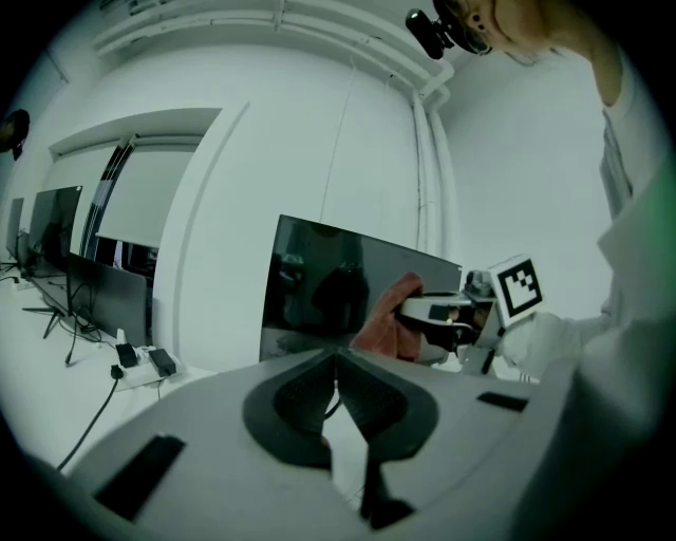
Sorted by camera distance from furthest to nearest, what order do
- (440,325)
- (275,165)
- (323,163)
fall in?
(323,163) > (275,165) > (440,325)

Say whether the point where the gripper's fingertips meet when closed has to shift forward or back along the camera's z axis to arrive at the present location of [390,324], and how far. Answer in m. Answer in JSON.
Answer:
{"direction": "forward", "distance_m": 0.070}

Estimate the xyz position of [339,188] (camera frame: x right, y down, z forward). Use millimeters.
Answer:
(10, -350, 640)

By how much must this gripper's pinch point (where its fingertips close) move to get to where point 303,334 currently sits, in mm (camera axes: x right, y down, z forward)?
(-82, 89, 224)

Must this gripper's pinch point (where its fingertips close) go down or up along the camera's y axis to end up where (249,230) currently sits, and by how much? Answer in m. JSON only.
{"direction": "up", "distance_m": 0.193}

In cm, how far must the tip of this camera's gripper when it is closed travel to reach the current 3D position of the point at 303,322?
24.6

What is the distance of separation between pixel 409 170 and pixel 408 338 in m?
0.960

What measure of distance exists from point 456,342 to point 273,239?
575 mm

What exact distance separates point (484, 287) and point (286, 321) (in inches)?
13.58

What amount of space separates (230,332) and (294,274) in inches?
14.94

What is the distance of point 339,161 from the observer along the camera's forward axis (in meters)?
0.646

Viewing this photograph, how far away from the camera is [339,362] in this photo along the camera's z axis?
3.90 inches

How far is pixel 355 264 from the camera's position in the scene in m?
0.367

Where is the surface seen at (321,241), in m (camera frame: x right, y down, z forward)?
(-0.034, -0.063, 0.343)

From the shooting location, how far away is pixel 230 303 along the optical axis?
1.584 ft

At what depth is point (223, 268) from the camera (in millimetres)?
480

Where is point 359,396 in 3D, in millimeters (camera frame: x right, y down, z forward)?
(13, 74, 78)

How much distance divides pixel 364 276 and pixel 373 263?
0.126 ft

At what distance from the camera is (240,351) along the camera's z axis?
1.577ft

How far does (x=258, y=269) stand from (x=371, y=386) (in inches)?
21.30

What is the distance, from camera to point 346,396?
92 millimetres

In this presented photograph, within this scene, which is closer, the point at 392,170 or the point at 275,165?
the point at 275,165

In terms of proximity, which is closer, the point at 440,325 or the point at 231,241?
the point at 440,325

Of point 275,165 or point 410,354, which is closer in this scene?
point 410,354

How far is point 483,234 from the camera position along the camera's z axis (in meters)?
0.691

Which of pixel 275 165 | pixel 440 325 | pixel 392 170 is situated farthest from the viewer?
pixel 392 170

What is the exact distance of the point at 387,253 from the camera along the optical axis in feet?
1.294
